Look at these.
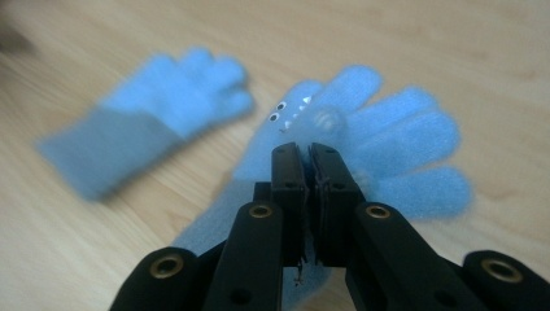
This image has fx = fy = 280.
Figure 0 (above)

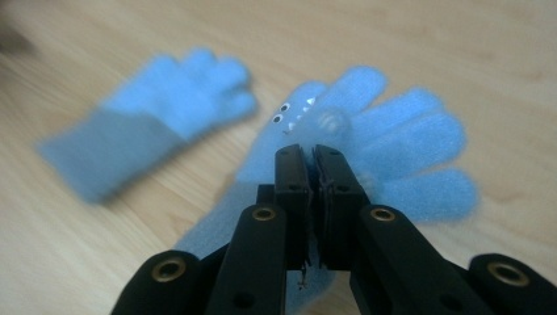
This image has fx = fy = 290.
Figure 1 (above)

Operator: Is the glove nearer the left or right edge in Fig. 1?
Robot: left
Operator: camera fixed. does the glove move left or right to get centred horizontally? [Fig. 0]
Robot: right
